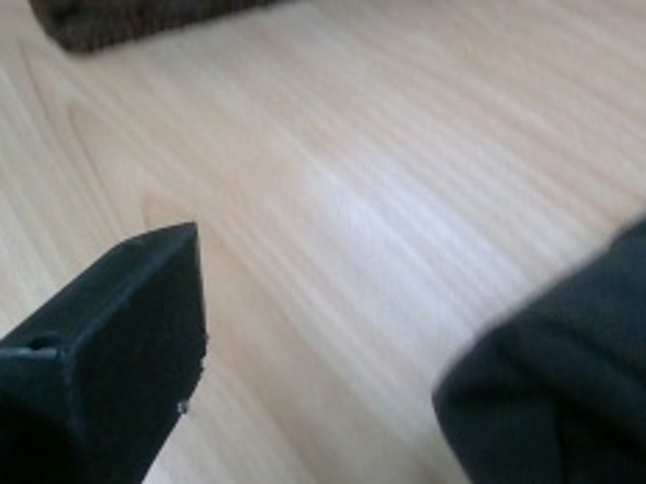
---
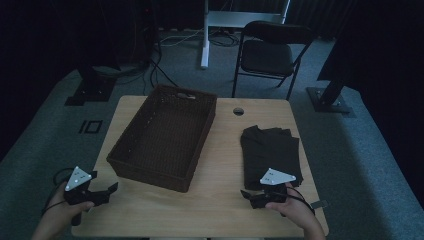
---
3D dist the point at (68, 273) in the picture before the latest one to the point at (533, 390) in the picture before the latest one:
5.4in
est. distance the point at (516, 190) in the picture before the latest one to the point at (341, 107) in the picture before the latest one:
2.9in
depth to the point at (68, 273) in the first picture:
7.5in
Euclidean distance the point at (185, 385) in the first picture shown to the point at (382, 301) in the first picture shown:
3.7in
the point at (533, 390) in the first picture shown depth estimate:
5.6in
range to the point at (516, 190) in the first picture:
7.8in
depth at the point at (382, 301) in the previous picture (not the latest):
7.0in
